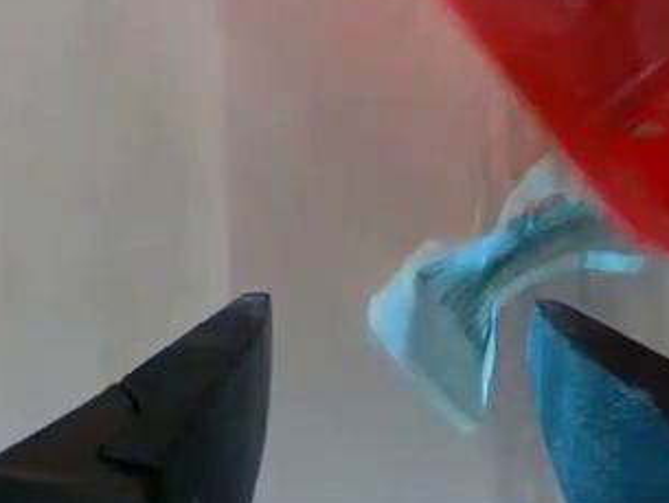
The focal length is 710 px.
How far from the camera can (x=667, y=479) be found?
0.07 meters

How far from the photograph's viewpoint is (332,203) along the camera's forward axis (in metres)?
0.13

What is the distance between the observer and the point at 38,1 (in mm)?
130

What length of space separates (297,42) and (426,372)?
61 millimetres

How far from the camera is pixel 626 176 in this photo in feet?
0.23

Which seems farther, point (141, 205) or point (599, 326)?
point (141, 205)

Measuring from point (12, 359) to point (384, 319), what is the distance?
72 mm

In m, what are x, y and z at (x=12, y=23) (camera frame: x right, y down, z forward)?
(-0.060, -0.043, 0.131)

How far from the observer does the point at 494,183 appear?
4.86 inches

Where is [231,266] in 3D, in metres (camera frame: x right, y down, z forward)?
(-0.019, 0.003, 0.130)

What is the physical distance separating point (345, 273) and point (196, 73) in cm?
4.5

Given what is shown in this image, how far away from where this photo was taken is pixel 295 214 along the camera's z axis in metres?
0.13

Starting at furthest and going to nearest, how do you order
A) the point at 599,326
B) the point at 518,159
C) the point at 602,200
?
1. the point at 518,159
2. the point at 599,326
3. the point at 602,200

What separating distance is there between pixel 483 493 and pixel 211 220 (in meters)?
0.07

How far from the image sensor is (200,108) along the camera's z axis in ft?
0.42

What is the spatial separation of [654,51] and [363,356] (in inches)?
2.84

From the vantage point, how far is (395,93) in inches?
4.89

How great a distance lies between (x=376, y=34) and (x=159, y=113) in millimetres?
42

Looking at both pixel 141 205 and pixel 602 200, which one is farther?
pixel 141 205

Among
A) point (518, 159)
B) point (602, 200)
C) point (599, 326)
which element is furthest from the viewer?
point (518, 159)

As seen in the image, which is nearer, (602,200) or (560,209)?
(602,200)

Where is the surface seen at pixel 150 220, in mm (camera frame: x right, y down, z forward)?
(-34, -6, 131)

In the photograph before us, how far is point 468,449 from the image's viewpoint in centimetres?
12.8
